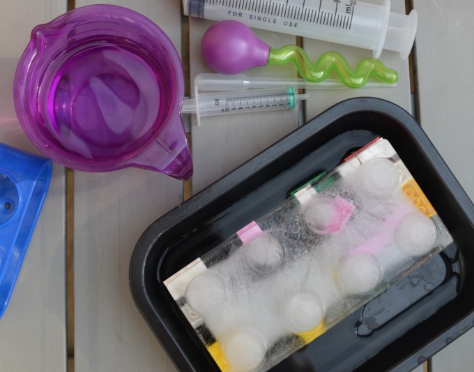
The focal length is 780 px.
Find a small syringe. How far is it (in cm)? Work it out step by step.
Position in the image: (242, 102)
Opposite edges: (181, 109), (308, 96)
Span in pixels = √((308 - 181)² + (109 - 96)²) = 128 px
Actual span ≈ 10.6 cm
Depth = focal length × actual span / span in pixels = 780 × 10.6 / 128 = 64.6 cm
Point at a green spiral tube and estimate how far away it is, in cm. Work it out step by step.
Position in the image: (332, 65)
Opposite edges: (269, 55), (397, 77)
Span in pixels = √((397 - 269)² + (77 - 55)²) = 130 px
Actual span ≈ 10.8 cm
Depth = focal length × actual span / span in pixels = 780 × 10.8 / 130 = 64.8 cm
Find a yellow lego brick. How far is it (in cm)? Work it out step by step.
Position in the image: (417, 197)
Opposite edges: (405, 182), (432, 215)
Span in pixels = √((432 - 405)² + (215 - 182)²) = 43 px
Actual span ≈ 3.3 cm
Depth = focal length × actual span / span in pixels = 780 × 3.3 / 43 = 59.9 cm
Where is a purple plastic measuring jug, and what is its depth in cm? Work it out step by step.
Position in the image: (104, 93)
Opposite edges: (31, 34), (192, 164)
Span in pixels = √((192 - 31)² + (164 - 34)²) = 207 px
Actual span ≈ 16.3 cm
Depth = focal length × actual span / span in pixels = 780 × 16.3 / 207 = 61.4 cm
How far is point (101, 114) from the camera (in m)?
0.622
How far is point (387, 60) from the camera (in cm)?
66.1
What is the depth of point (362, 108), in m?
0.610
